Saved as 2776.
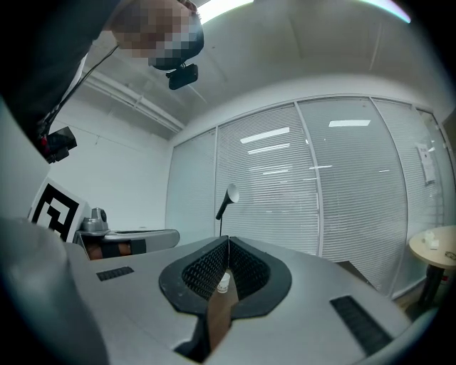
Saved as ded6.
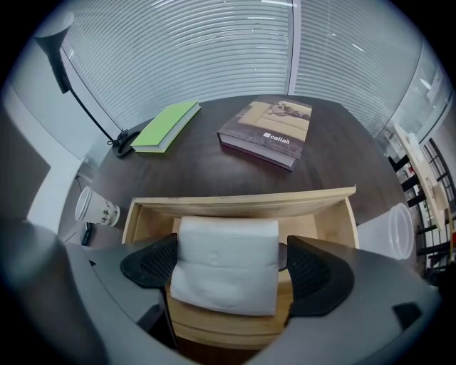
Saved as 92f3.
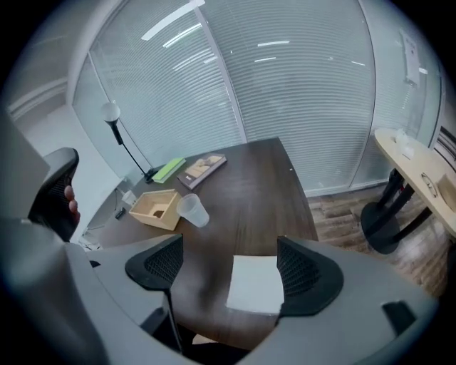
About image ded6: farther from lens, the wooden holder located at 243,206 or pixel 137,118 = pixel 137,118
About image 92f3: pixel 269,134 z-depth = 70 cm
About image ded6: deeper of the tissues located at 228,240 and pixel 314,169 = pixel 314,169
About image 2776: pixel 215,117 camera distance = 155 cm
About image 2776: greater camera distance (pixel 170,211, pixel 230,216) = pixel 170,211
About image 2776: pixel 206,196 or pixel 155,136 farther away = pixel 155,136
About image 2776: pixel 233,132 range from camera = 133 cm
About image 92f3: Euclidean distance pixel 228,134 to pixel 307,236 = 76 cm
